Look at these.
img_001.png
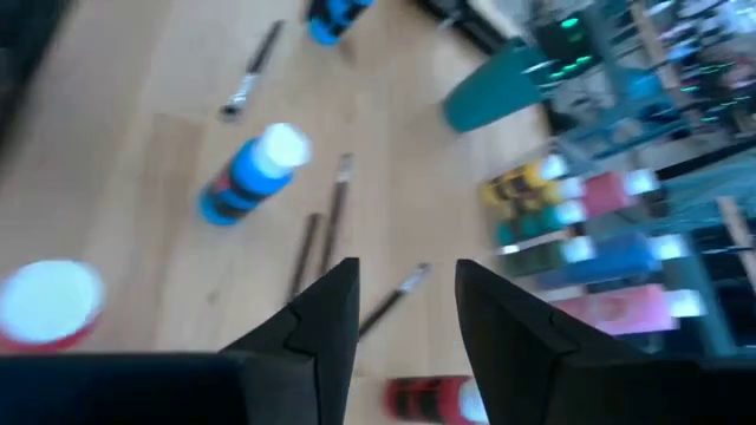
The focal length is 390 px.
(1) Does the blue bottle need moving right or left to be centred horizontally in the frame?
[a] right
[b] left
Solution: a
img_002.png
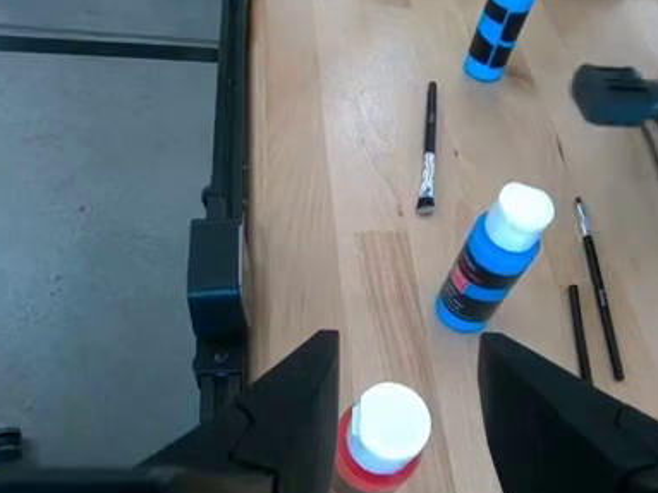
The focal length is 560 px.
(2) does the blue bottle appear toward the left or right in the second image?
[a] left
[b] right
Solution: b
